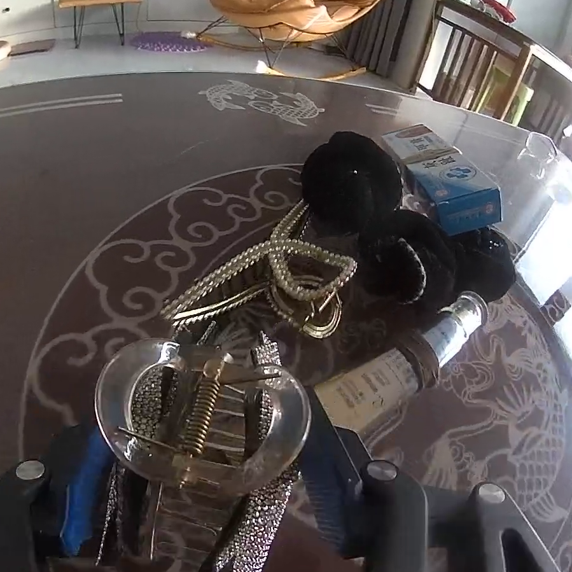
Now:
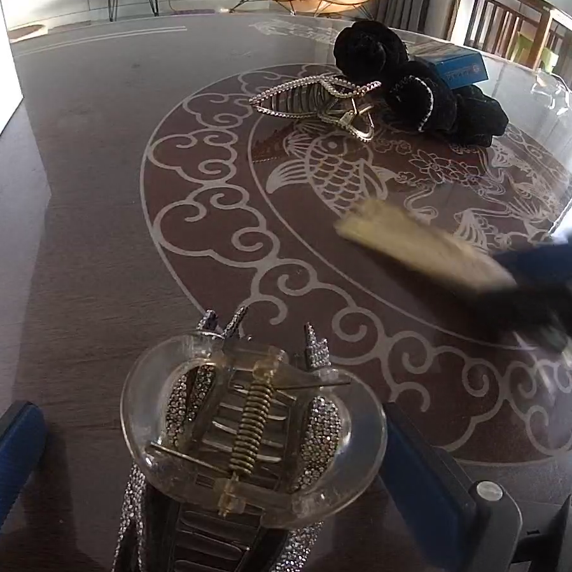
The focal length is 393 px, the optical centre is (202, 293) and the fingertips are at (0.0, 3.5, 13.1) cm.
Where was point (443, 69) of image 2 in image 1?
[446, 212]
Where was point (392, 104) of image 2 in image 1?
[369, 262]
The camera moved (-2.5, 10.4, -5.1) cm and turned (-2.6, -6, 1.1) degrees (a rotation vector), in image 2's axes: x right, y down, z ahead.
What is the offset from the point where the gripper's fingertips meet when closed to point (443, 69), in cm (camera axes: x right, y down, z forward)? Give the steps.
In image 1: (446, 212)
Lens distortion: too large to triangulate
Depth by eye ~ 19.5 cm
Right of the camera ~ 16.2 cm
Down from the camera ~ -15.1 cm
Offset = (right, down, depth) - fingertips = (16.2, -15.1, 19.5) - (0.0, 3.5, 13.1) = (16.2, -18.6, 6.4) cm
Between the fingers? no
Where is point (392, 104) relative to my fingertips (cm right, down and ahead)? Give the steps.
In image 1: (369, 262)
Lens distortion: too large to triangulate
Depth by eye ~ 20.5 cm
Right of the camera ~ 12.0 cm
Down from the camera ~ -11.9 cm
Offset = (right, down, depth) - fingertips = (12.0, -11.9, 20.5) - (0.0, 3.5, 13.1) = (12.0, -15.4, 7.4) cm
Between the fingers? no
